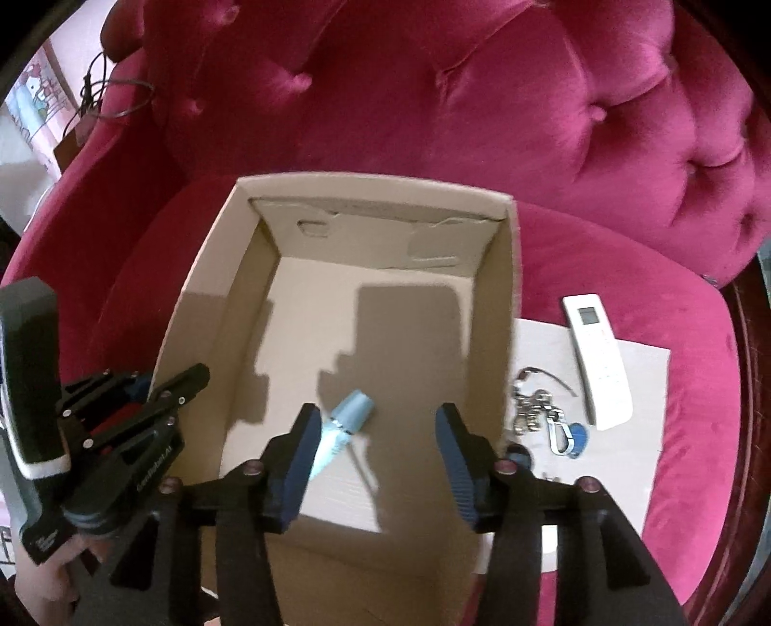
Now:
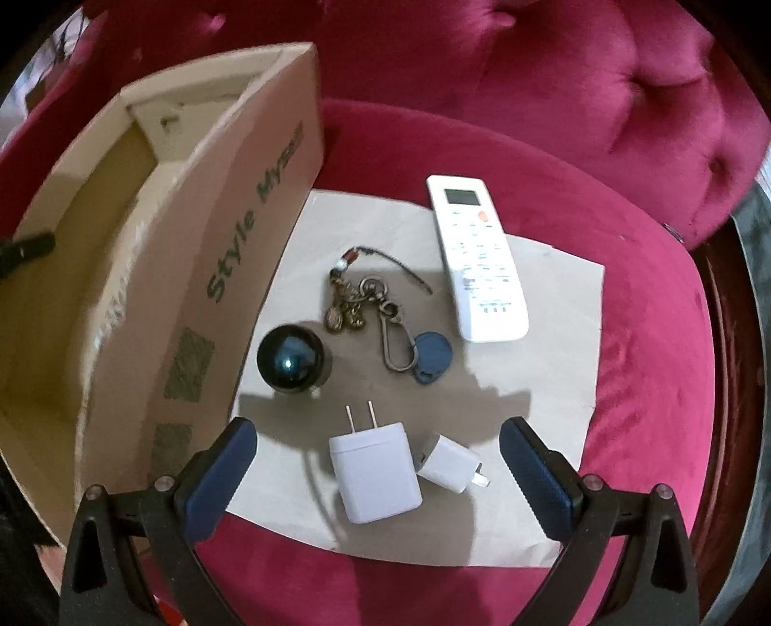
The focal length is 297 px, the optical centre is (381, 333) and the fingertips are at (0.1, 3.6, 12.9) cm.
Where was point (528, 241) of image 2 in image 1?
[627, 343]
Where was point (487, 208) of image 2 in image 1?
[604, 324]
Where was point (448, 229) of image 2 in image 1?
[584, 348]
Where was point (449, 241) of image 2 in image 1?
[585, 357]
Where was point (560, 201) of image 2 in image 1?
[639, 291]
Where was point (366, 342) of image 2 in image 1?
[540, 438]
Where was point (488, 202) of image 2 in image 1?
[604, 317]
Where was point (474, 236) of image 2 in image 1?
[600, 351]
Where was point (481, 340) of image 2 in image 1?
[607, 428]
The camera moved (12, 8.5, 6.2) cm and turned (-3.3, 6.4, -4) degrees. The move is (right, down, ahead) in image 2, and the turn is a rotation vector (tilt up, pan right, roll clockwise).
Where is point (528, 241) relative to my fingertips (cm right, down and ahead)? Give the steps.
Same point in image 1: (627, 343)
Lens distortion: too large to triangulate
Depth by eye ~ 20.4 cm
Right of the camera ~ 11.6 cm
Down from the camera ~ -7.2 cm
From the fingertips = (right, down, depth) - fingertips = (11.6, -7.2, 20.4) - (0.1, 3.6, 12.9) = (11.5, -10.8, 7.5) cm
If I closed now, would that point be between the fingertips? no
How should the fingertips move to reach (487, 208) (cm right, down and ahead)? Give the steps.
Same point in image 1: (604, 324)
Lens distortion: too large to triangulate
Depth by eye ~ 19.8 cm
Right of the camera ~ 8.0 cm
Down from the camera ~ -9.3 cm
From the fingertips = (right, down, depth) - fingertips = (8.0, -9.3, 19.8) - (0.1, 3.6, 12.9) = (7.9, -12.9, 6.9) cm
If I closed now, would that point be between the fingertips? no
